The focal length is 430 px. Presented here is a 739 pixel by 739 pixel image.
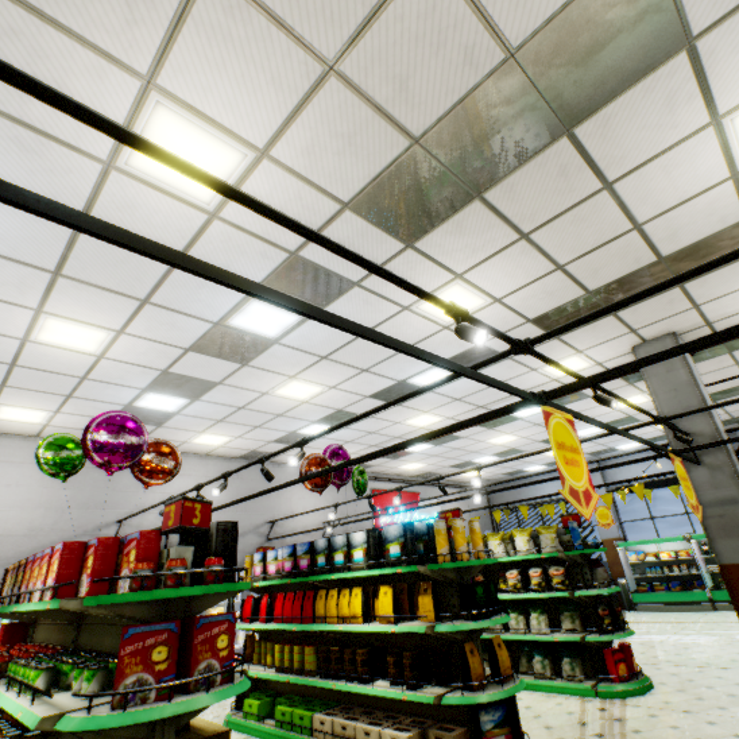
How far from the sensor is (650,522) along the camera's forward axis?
234 ft

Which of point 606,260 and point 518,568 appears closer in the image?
point 606,260

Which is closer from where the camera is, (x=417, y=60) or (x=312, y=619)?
(x=417, y=60)

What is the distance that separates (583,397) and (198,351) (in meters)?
8.11

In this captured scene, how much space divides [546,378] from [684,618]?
926 centimetres

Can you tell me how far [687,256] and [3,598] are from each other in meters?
8.53

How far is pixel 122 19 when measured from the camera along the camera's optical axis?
8.41 ft

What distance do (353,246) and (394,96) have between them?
5.41 feet

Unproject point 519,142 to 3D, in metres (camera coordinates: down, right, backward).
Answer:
(-1.92, 1.27, -3.52)

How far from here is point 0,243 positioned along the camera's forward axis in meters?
4.17

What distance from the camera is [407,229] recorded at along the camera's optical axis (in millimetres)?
4386

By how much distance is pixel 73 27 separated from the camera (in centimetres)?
259

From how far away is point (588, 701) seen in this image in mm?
6240

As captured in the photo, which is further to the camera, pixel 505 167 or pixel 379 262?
pixel 379 262

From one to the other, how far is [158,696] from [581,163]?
504cm

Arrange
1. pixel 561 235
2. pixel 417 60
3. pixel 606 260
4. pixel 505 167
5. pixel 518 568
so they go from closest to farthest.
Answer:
1. pixel 417 60
2. pixel 505 167
3. pixel 561 235
4. pixel 606 260
5. pixel 518 568

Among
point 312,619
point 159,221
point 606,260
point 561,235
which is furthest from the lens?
point 312,619

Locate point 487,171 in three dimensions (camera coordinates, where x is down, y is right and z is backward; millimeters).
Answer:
(-1783, 1064, -3782)

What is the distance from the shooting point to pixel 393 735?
4.73 m

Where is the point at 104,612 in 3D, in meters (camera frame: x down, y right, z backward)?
(1.57, -1.71, -2.90)

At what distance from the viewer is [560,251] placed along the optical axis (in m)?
4.89

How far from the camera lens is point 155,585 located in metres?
3.31

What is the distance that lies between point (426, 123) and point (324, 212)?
1253 millimetres
